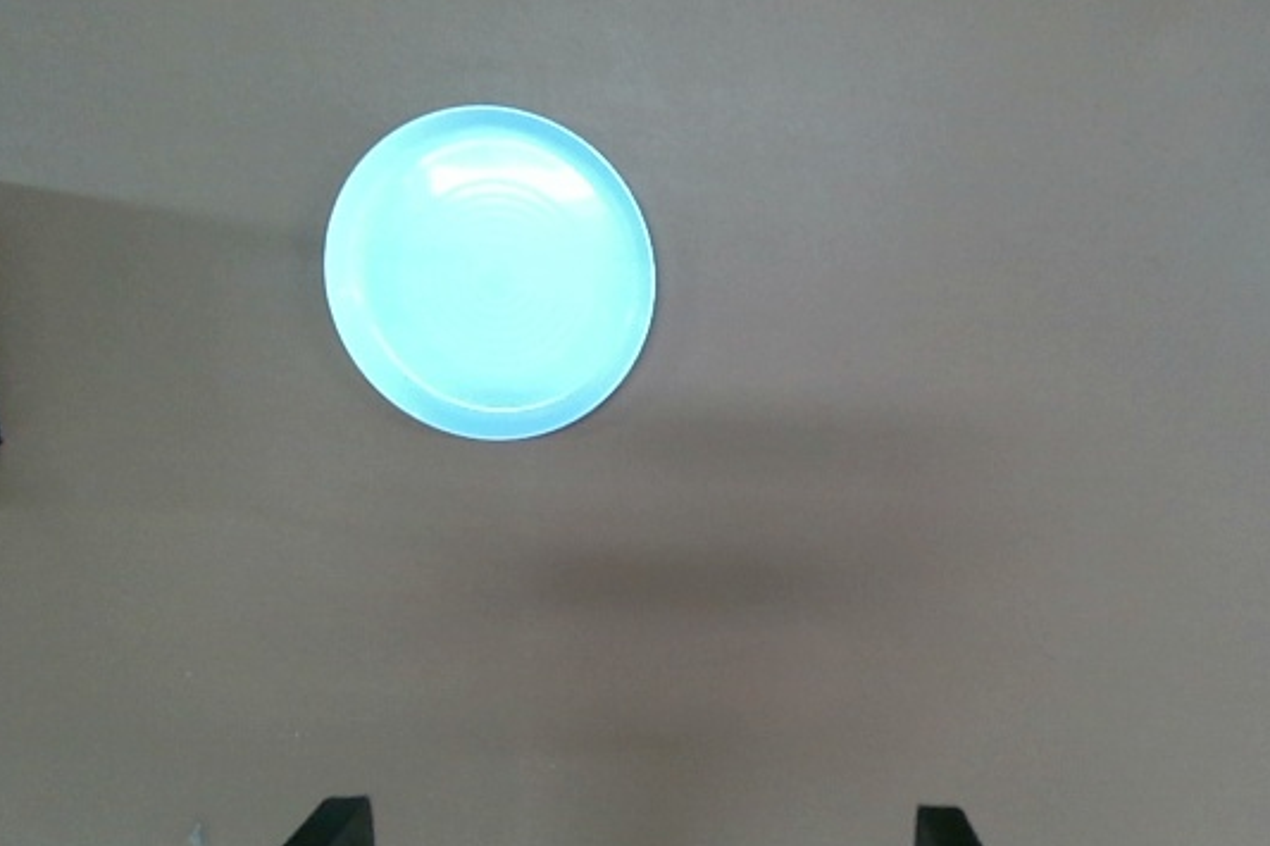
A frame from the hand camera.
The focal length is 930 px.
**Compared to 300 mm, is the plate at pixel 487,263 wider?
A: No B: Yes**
A

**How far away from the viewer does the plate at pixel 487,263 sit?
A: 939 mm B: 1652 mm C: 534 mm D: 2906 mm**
C

